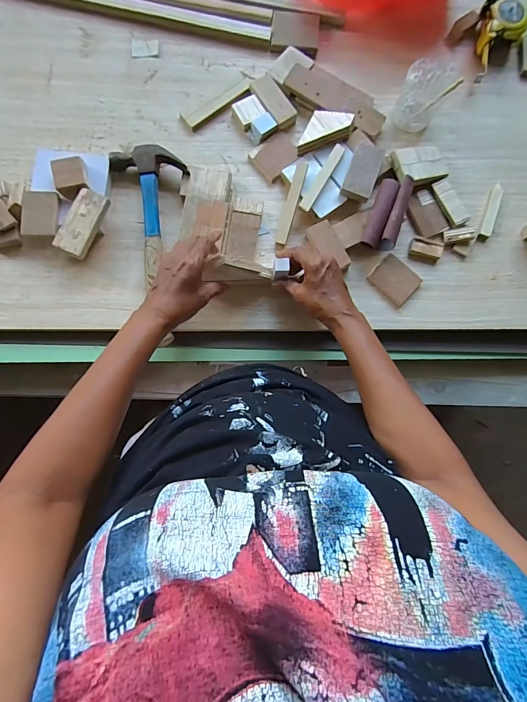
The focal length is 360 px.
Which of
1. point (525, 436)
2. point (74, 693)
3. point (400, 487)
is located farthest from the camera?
point (525, 436)

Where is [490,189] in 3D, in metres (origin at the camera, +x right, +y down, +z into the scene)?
(0.340, -0.242, 0.538)

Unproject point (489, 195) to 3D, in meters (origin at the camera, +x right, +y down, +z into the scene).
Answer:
(0.338, -0.232, 0.537)

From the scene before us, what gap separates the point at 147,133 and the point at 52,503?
513 millimetres

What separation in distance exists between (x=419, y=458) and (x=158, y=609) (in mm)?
270

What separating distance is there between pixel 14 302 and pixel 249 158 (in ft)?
1.285

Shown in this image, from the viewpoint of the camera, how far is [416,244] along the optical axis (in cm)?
52.1

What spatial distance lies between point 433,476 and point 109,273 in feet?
1.539

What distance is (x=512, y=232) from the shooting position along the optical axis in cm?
53.5

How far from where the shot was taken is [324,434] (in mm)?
293

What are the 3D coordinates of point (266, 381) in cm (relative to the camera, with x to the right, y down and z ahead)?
(0.3, 3.2, 36.8)

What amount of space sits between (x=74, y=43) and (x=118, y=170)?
8.65 inches

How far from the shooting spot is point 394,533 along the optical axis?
6.98 inches

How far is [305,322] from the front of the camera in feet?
1.664

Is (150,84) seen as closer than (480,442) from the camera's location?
Yes

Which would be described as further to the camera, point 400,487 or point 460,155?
point 460,155

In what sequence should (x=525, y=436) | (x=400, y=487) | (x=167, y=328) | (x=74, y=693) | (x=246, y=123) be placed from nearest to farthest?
(x=74, y=693), (x=400, y=487), (x=167, y=328), (x=246, y=123), (x=525, y=436)

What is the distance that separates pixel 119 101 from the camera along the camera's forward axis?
0.537 meters

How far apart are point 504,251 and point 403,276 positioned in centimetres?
15.9

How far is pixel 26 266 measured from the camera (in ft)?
1.611

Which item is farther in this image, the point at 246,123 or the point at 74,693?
the point at 246,123

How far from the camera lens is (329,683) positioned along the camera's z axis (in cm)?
12.9

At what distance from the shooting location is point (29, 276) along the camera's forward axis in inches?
19.34
